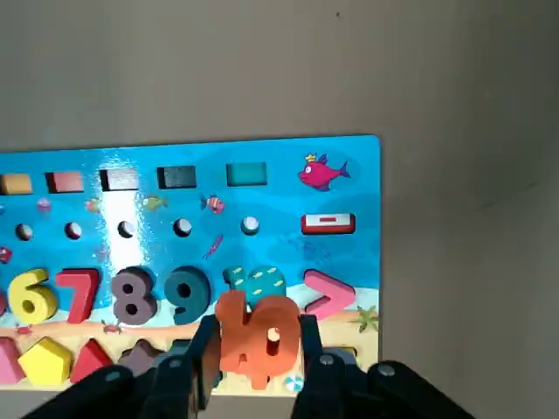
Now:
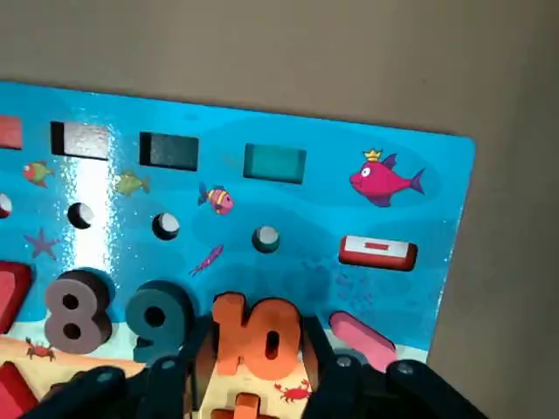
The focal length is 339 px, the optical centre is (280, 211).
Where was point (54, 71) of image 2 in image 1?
[96, 137]
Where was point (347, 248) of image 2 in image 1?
[307, 224]
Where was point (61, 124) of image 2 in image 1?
[105, 171]
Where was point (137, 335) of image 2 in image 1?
[174, 306]
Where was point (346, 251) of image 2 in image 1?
[307, 226]
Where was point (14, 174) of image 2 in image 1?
[80, 208]
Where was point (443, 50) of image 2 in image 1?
[344, 80]
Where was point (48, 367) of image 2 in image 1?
[118, 338]
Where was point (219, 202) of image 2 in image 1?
[215, 205]
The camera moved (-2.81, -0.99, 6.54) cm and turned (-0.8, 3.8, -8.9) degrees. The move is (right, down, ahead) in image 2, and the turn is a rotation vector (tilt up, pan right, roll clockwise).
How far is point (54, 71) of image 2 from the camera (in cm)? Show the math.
Match in image 1: (96, 137)
Lens distortion: small
With the camera's turn undone = (96, 137) rotated by (0.8, -3.8, 8.9) degrees = (80, 99)
Parallax in y = 99 - 71 = 28 px
Pixels from centre = 99 - 211 = -112 px
Depth = (focal length * move down - pixels from centre * move ahead) / parallax = (339 * (-0.99) - (-112) * 6.54) / 28 = (-335.61 - (-732.48)) / 28 = 396.87 / 28 = 14.2 cm
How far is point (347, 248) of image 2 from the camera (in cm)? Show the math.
Match in image 1: (307, 224)
Lens distortion: small
With the camera's turn undone = (307, 224) rotated by (0.8, -3.8, 8.9) degrees = (283, 222)
Parallax in x = 283 - 347 = -64 px
Pixels from centre = 283 - 280 = 3 px
Depth = (focal length * move right - pixels from centre * move ahead) / parallax = (339 * (-2.81) - 3 * 6.54) / (-64) = (-952.59 - 19.62) / (-64) = -972.21 / (-64) = 15.2 cm
